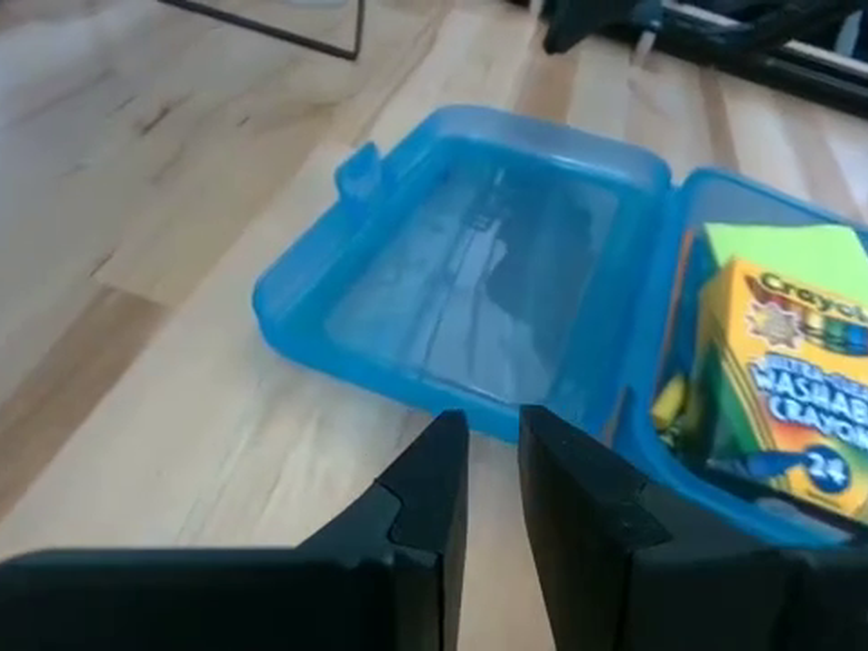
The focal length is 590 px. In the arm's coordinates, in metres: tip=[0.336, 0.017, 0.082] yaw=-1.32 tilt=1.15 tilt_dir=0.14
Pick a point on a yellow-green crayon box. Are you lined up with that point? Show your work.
Yellow-green crayon box: pixel (803, 369)
Going straight down, the gripper lands at: (402, 609)
Gap right in the image ≈ 0.131 m
Gap up in the image ≈ 0.072 m
Image right, in the arm's axes = (cos(yaw), sin(yaw)) = (cos(-1.32), sin(-1.32)) = (0.248, -0.969)
Image up, in the arm's axes = (-sin(yaw), cos(yaw)) = (0.969, 0.248)
Move = gap right * image right + gap up * image up = 0.131 * (0.248, -0.969) + 0.072 * (0.969, 0.248) = (0.102, -0.109) m
Goal = tip + move = (0.336, 0.017) + (0.102, -0.109) = (0.438, -0.092) m
Length of the move = sqrt(0.102^2 + (-0.109)^2) = 0.149 m
Lined up (within 0.02 m)? 0.149 >= 0.02, so no
